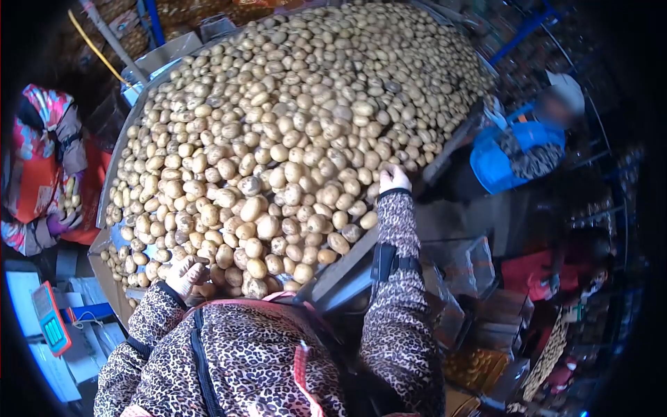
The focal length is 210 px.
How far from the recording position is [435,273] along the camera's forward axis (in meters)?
0.596

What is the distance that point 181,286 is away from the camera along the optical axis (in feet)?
1.024

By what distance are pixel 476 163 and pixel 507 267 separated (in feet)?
3.431

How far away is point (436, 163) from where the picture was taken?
63.6cm

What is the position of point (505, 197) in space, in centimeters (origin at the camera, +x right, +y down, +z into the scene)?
(185.3, -14.8, 166.6)

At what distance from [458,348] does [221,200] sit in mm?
1067

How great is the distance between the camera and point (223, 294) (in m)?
0.460

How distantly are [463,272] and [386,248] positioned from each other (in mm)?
737

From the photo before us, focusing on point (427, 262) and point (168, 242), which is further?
point (427, 262)

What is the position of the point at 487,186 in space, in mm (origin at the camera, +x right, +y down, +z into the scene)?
(843, -133, 897)

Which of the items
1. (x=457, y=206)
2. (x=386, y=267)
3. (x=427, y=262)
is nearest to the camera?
(x=386, y=267)

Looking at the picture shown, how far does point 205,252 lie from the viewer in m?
0.446

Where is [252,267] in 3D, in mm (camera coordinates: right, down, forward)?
(-175, 129, 460)

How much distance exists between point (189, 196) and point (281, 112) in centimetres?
35.9

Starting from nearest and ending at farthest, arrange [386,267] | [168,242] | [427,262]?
[386,267]
[168,242]
[427,262]

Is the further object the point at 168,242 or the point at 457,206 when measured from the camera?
the point at 457,206

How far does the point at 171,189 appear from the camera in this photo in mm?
443

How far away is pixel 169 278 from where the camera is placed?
311mm

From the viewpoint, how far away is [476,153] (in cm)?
90.7

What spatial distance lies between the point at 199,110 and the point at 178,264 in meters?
0.437

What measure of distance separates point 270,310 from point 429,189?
1393mm

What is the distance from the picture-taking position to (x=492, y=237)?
5.650 ft
